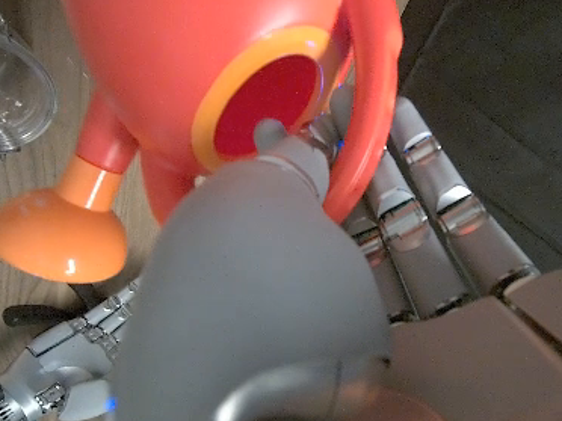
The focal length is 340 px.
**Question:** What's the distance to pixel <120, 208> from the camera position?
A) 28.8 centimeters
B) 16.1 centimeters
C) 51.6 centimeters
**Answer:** C

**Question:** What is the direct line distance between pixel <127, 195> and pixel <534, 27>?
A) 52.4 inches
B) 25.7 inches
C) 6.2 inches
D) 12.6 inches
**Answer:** B

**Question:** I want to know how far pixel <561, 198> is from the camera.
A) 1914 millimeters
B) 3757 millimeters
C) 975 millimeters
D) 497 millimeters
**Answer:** D

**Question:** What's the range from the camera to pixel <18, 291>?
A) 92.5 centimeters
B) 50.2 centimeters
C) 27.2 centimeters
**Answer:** B

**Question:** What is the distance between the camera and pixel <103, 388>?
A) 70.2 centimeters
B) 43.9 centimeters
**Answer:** B

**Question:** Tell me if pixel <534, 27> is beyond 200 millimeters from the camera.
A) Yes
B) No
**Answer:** A

